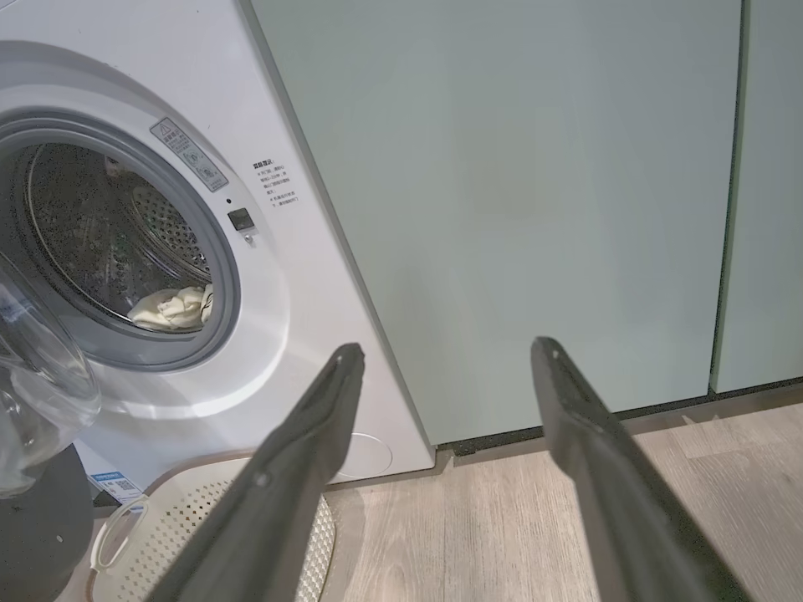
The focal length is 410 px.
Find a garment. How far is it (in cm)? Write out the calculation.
Location: (170, 310)
Edge pixels: (169, 289), (173, 329)
Size in pixels = sqrt((173 - 169)^2 + (329 - 289)^2) = 40 px
Actual size ≈ 6.3 cm
Distance from the camera = focal length * actual size / size in pixels = 410 * 6.3 / 40 = 64.6 cm
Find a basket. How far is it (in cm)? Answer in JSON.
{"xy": [177, 504], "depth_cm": 63.6}
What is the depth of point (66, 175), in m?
0.536
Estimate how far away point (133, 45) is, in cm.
35.1
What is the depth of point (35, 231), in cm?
52.8
